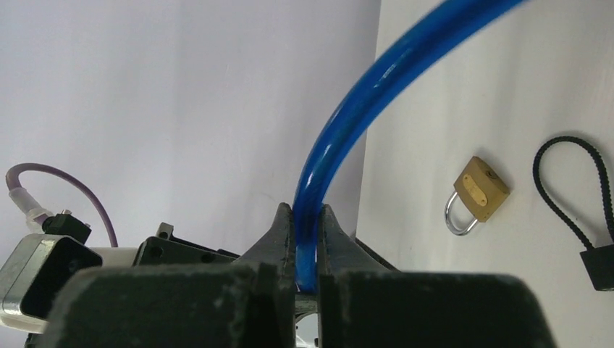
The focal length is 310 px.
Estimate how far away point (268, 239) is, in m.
0.099
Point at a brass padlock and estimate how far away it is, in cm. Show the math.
Pixel: (480, 188)
Opposite edges: (454, 184), (490, 216)
Apparent size = sqrt((490 - 454)^2 + (216 - 184)^2) = 48 px
Real size: about 6.1 cm
Distance from the camera = focal length * real size / apparent size = 310 * 6.1 / 48 = 39.4 cm
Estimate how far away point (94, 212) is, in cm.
67.8
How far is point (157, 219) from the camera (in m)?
0.711
